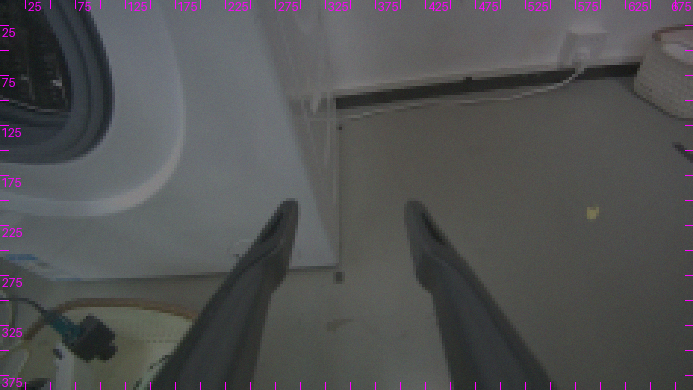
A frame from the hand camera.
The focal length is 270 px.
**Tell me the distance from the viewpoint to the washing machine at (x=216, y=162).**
From the look of it, the washing machine at (x=216, y=162) is 27.4 centimeters from the camera.

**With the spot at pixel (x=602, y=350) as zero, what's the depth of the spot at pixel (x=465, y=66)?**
Depth-wise, the spot at pixel (x=465, y=66) exceeds the spot at pixel (x=602, y=350) by 36.4 centimeters.

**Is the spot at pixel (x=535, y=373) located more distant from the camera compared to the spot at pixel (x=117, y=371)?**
Nope.

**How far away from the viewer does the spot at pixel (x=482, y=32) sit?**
From the viewpoint of this photo, the spot at pixel (x=482, y=32) is 66.7 centimeters away.

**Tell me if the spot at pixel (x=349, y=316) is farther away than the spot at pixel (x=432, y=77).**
Nope.

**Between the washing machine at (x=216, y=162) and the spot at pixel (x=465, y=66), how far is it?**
The real-world distance between the spot at pixel (x=465, y=66) and the washing machine at (x=216, y=162) is approximately 72.9 centimeters.

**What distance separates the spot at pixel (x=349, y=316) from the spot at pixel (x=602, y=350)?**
distance from the spot at pixel (x=349, y=316) to the spot at pixel (x=602, y=350) is roughly 38.2 centimeters

